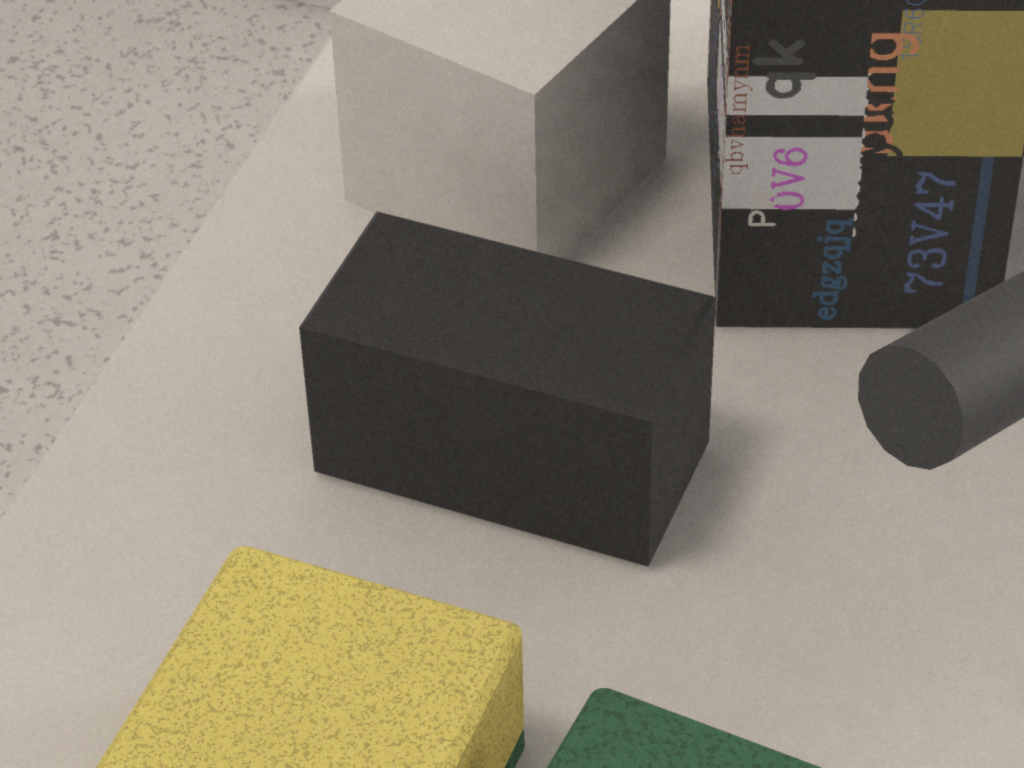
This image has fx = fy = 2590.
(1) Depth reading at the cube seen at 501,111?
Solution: Approximately 61.5 cm.
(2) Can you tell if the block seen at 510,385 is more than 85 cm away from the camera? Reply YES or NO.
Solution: NO.
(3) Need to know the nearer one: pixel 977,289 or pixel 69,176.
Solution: Pixel 977,289.
